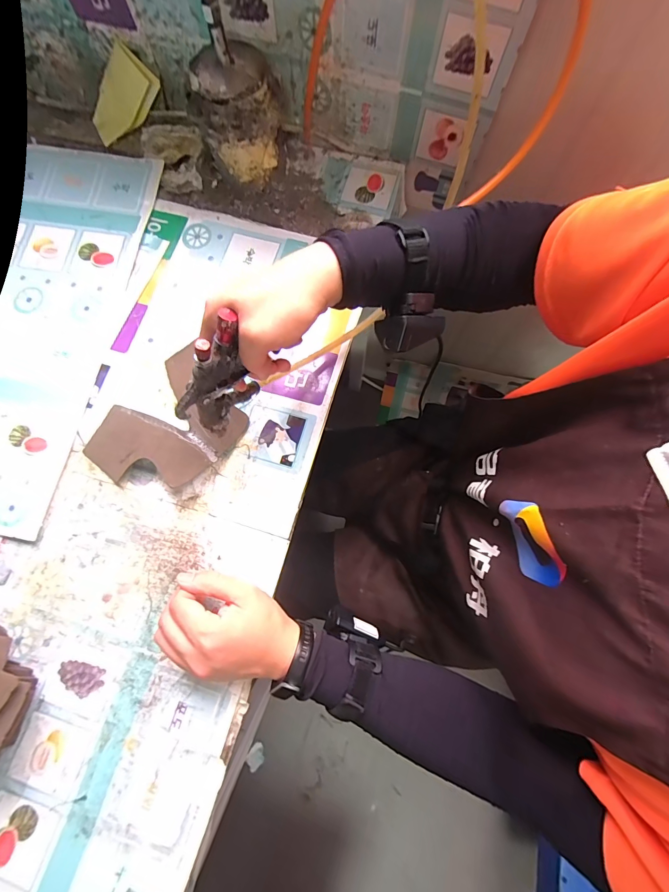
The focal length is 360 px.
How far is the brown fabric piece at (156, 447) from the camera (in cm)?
40.5
